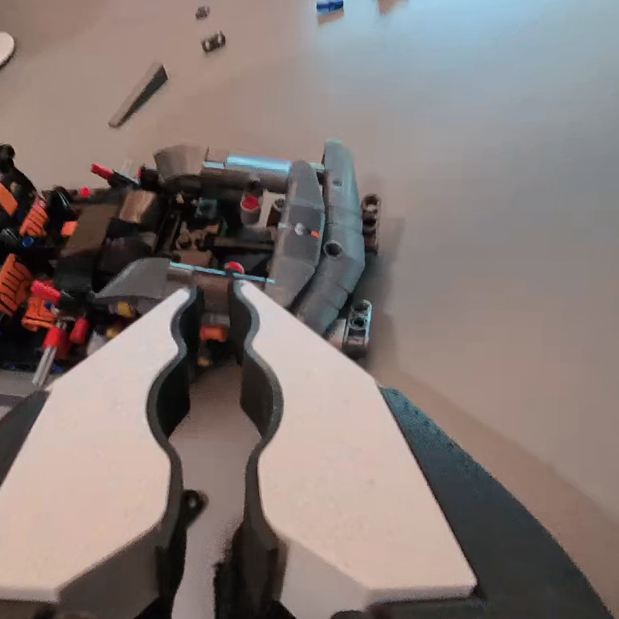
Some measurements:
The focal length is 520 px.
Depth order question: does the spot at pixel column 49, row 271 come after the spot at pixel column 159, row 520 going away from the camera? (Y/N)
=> Y
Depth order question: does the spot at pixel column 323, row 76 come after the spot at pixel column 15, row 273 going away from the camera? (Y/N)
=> Y
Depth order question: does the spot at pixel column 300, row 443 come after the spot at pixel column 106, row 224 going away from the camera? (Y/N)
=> N
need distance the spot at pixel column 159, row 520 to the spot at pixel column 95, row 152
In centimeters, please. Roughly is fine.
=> 28
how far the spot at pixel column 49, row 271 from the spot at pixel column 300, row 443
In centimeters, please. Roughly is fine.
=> 17
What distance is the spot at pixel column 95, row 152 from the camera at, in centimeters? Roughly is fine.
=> 29
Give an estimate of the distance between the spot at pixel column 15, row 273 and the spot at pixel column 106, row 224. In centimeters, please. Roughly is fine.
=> 4
